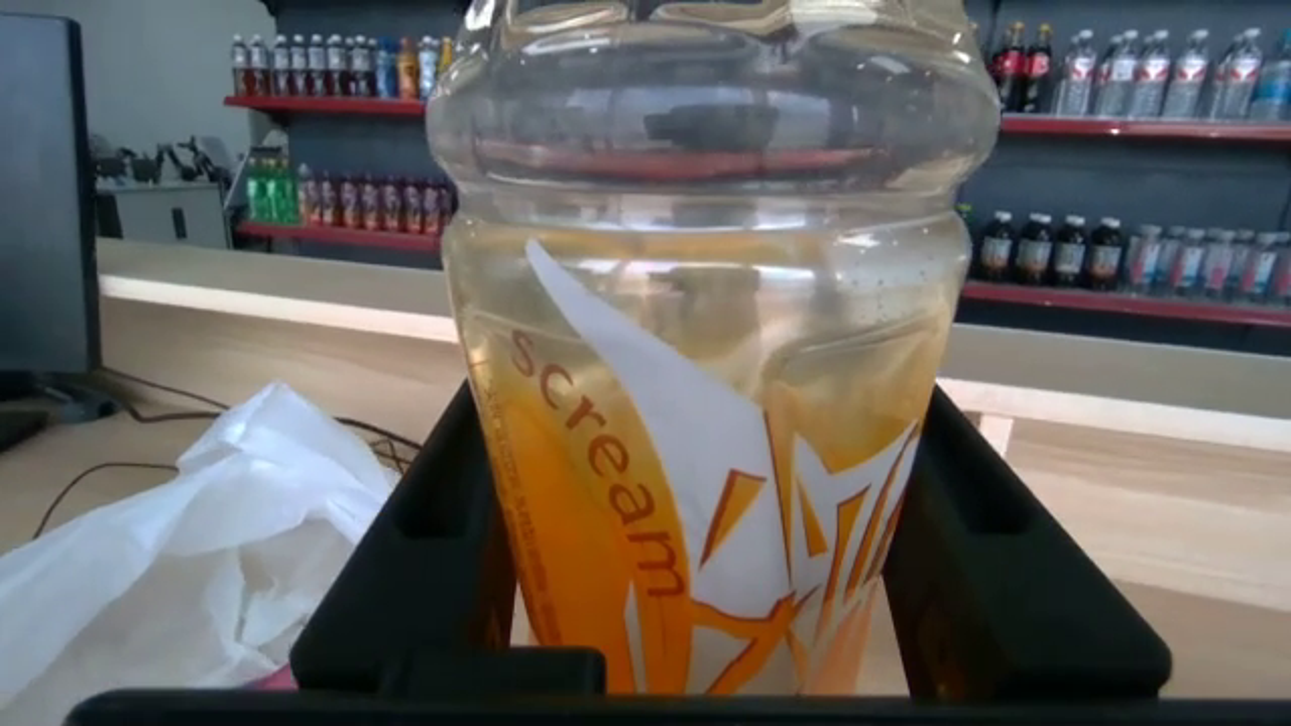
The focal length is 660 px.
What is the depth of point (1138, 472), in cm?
40.6
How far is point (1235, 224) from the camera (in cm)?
174.4
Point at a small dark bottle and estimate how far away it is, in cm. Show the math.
Position in the image: (1037, 234)
Opposite edges: (1028, 282), (1041, 215)
Size in the image = √((1041 - 1028)² + (282 - 215)²) = 68 px
Real size ≈ 17.8 cm
Distance from the camera = focal length · real size / size in the image = 660 · 17.8 / 68 = 172.8 cm
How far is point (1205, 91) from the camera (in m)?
1.549
